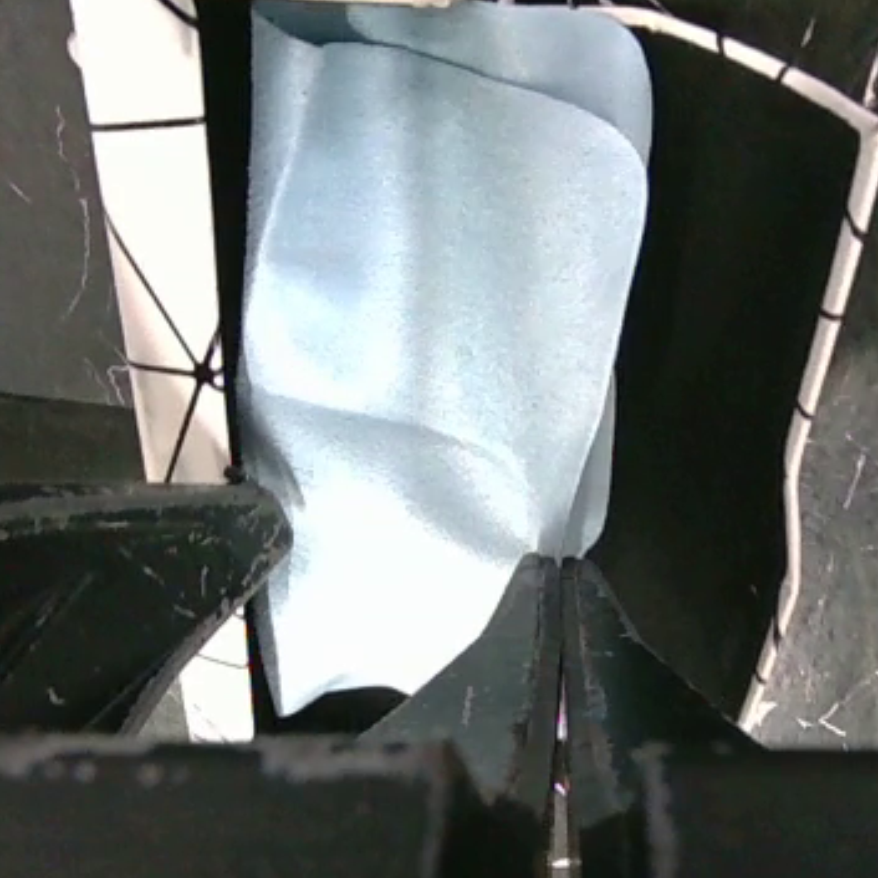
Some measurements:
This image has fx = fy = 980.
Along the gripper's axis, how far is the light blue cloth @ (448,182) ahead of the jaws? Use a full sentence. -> The along-axis distance from the fingertips to the light blue cloth @ (448,182) works out to 3.2 cm.
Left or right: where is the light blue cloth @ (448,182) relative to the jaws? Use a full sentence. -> Measured against the claw, the light blue cloth @ (448,182) lies left.
